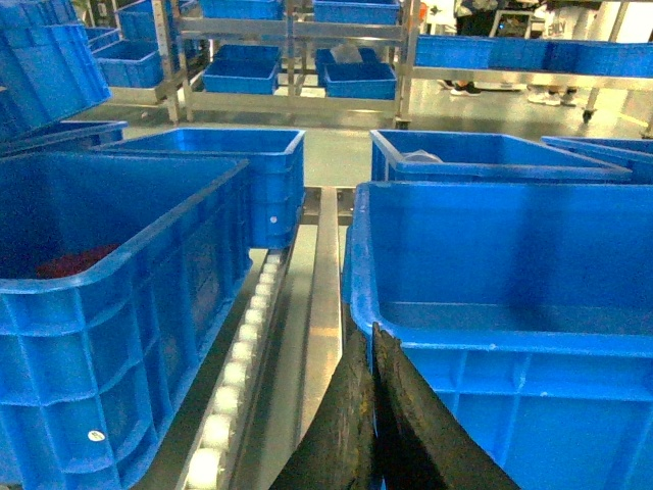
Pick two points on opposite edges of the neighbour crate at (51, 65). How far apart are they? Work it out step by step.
Real size ≈ 18.8 cm
Edges: (49, 27), (55, 121)
Apparent size = √((55 - 49)² + (121 - 27)²) = 94 px
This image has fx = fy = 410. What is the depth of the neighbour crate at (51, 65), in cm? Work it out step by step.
Depth = focal length · real size / apparent size = 410 · 18.8 / 94 = 82.0 cm
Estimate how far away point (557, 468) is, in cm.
21.6
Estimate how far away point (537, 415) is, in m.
0.202
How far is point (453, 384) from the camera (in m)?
0.195
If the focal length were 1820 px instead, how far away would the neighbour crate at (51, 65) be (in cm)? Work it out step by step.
Depth = focal length · real size / apparent size = 1820 · 18.8 / 94 = 364.0 cm
